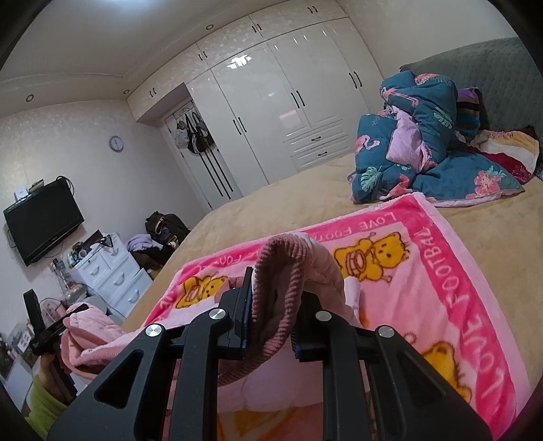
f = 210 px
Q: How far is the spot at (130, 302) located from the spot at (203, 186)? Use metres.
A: 2.48 m
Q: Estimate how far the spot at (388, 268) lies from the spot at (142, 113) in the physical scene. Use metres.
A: 3.38 m
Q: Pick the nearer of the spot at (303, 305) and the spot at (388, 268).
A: the spot at (303, 305)
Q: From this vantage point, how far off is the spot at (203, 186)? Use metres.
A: 3.46 m
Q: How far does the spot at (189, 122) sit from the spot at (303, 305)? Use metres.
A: 3.54 m
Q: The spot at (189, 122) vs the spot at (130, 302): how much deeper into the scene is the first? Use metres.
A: 1.57 m
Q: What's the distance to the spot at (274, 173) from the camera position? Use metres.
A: 2.64 m
